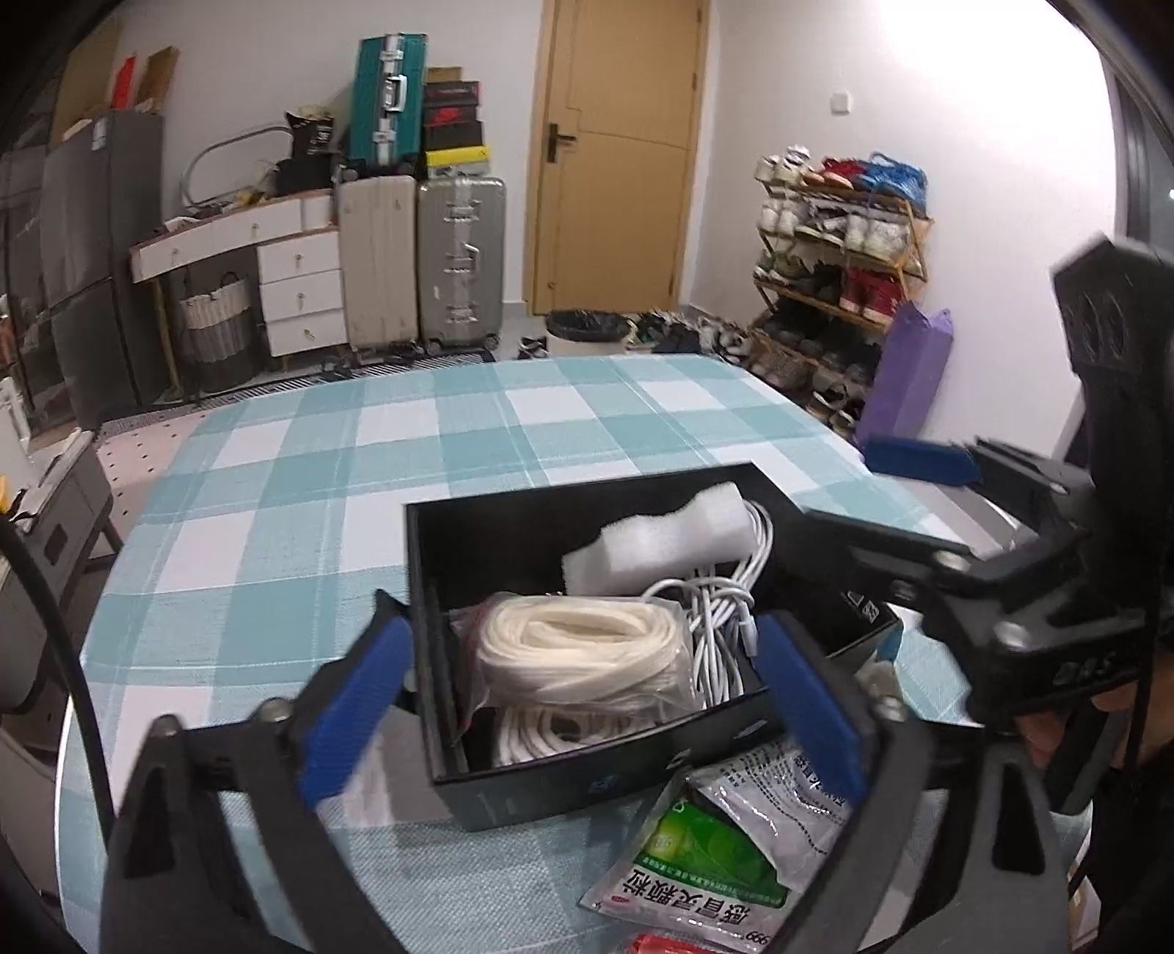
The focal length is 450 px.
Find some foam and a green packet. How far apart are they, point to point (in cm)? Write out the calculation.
Foam: at (663, 533), depth: about 19.0 cm
Green packet: at (705, 867), depth: about 11.3 cm
Offset across the image: about 11.5 cm
Depth offset = 19.0 - 11.3 = 7.7 cm
Straight-line distance = sqrt(offset across the image^2 + depth offset^2) = sqrt(11.5^2 + 7.7^2) = 13.8 cm
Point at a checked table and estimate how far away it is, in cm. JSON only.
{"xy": [307, 470], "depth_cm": 31.1}
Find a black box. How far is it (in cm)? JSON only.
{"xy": [514, 529], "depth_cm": 20.1}
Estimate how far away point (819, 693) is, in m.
0.07
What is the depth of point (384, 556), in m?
0.25
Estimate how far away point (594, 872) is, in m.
0.12
